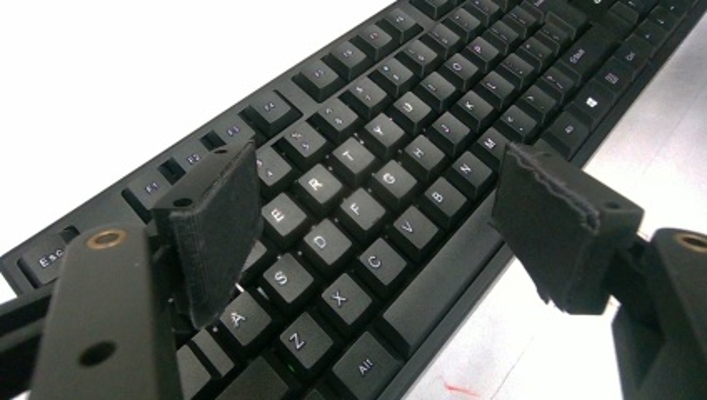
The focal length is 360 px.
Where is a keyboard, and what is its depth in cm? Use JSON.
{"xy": [452, 79], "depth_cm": 17.5}
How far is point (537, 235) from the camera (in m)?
0.07
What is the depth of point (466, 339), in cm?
14.1
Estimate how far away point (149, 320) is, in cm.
5.5
